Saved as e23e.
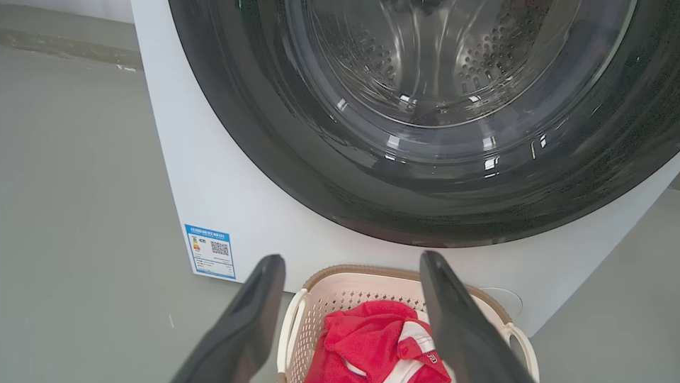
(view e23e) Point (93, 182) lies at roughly 69.6 centimeters from the camera.
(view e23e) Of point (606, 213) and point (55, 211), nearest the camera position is point (606, 213).
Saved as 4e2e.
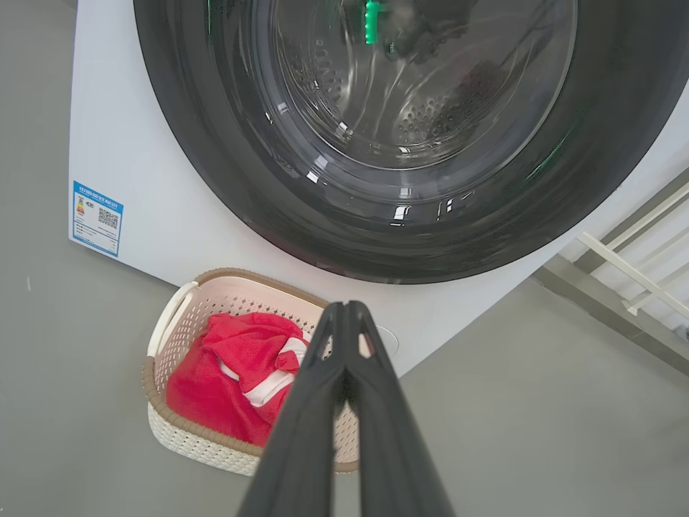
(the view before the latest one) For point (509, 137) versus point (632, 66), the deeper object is point (509, 137).
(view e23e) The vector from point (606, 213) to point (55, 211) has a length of 85.6 centimeters.
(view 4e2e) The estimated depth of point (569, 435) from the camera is 96.5 centimeters.
